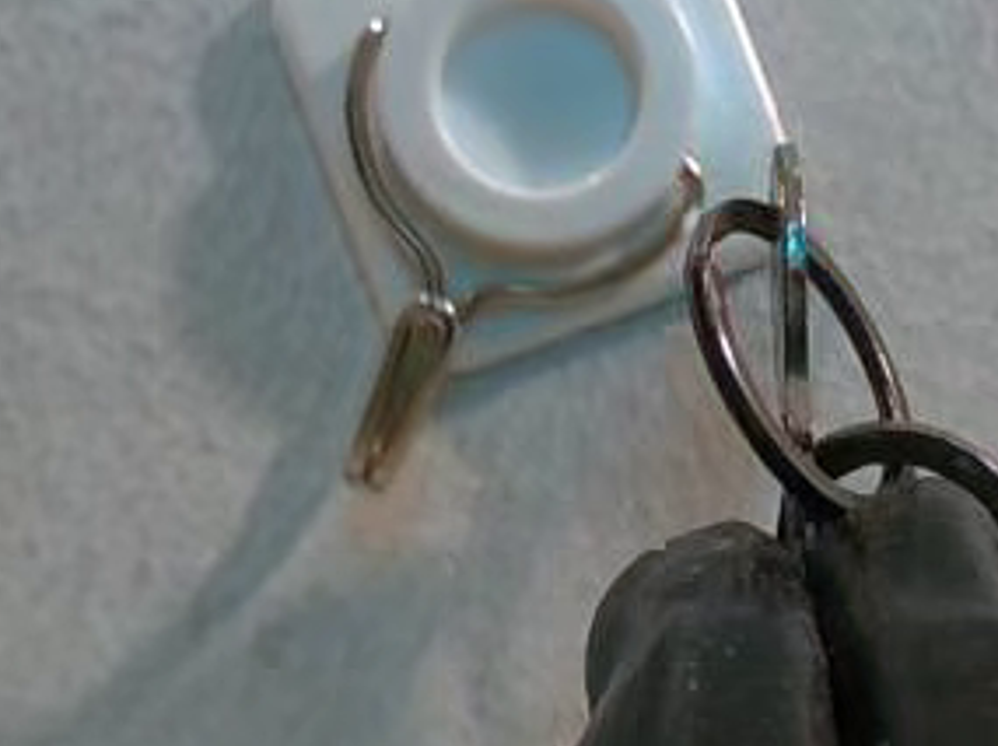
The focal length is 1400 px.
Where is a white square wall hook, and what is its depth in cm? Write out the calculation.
Position in the image: (530, 82)
Edge pixels: (341, 215), (758, 61)
Span in pixels = √((758 − 341)² + (215 − 61)²) = 445 px
Actual span ≈ 4.4 cm
Distance = focal length × actual span ÷ span in pixels = 1400 × 4.4 ÷ 445 = 13.8 cm
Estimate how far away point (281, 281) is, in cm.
14.1
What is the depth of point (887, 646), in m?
0.075
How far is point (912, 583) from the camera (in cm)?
8.2
